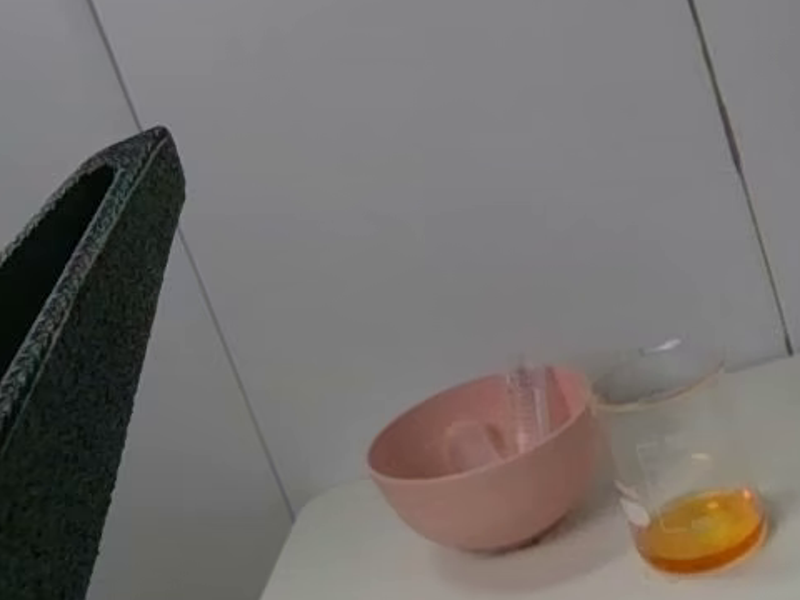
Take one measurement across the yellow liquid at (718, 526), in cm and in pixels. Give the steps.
Actual size ≈ 6.9 cm
Edge pixels: (642, 555), (763, 509)
Size in pixels = sqrt((763 - 642)^2 + (555 - 509)^2) = 129 px
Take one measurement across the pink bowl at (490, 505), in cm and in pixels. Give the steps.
Actual size ≈ 13.2 cm
Edge pixels: (382, 491), (598, 437)
Size in pixels = sqrt((598 - 382)^2 + (491 - 437)^2) = 223 px
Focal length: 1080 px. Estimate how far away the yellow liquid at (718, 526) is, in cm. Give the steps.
Distance = focal length * actual size / size in pixels = 1080 * 6.9 / 129 = 57.8 cm
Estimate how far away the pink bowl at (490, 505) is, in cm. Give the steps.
Distance = focal length * actual size / size in pixels = 1080 * 13.2 / 223 = 63.9 cm
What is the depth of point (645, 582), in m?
0.56
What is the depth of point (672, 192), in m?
0.78
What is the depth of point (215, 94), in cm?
75.9
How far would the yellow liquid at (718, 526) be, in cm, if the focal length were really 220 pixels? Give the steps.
Distance = focal length * actual size / size in pixels = 220 * 6.9 / 129 = 11.8 cm
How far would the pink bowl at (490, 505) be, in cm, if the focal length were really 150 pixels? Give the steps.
Distance = focal length * actual size / size in pixels = 150 * 13.2 / 223 = 8.9 cm
